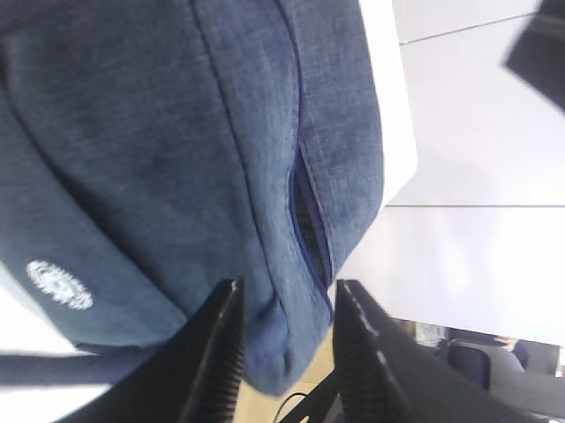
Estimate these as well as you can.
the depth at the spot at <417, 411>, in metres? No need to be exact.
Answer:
0.06 m
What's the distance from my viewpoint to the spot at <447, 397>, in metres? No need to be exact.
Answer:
0.07 m
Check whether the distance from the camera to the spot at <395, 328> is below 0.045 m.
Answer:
no
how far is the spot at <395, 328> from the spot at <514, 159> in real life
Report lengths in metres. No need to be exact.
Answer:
0.63 m
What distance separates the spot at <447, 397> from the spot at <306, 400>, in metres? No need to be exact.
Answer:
0.56 m
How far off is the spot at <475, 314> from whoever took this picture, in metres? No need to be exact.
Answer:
0.77 m
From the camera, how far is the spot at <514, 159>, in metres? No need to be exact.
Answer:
0.64 m
